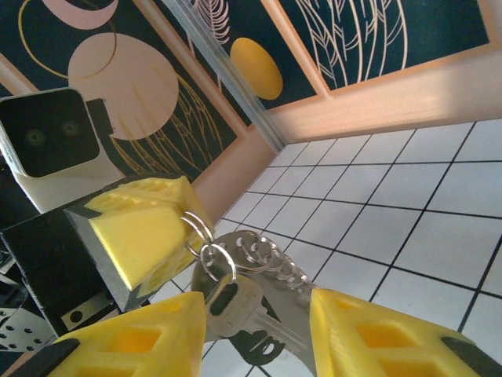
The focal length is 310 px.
The gripper needs to line up with the key seen at (x=236, y=301); what side-to-side move does that take? In cm, please.
The left/right gap between the gripper fingers and the key seen at (x=236, y=301) measures 0.8 cm to the left.
Estimate depth: the key seen at (x=236, y=301). In cm, please.
Measured from the camera, the key seen at (x=236, y=301) is 12.6 cm away.
